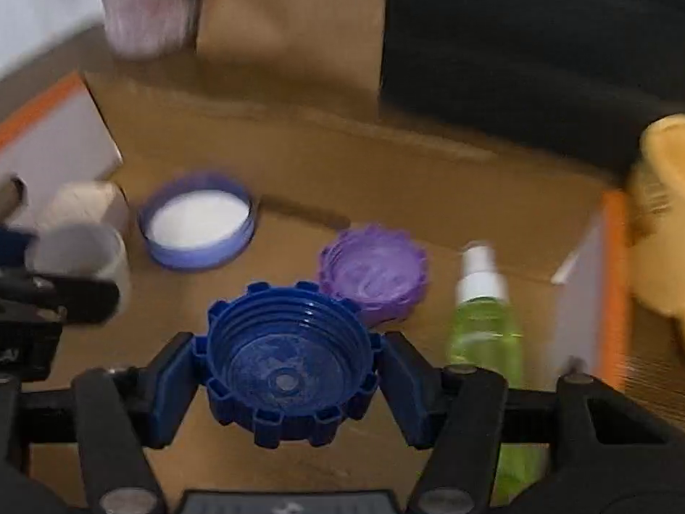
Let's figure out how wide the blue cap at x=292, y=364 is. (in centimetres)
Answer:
4.2 centimetres
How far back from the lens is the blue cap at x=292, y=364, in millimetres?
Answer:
136 millimetres
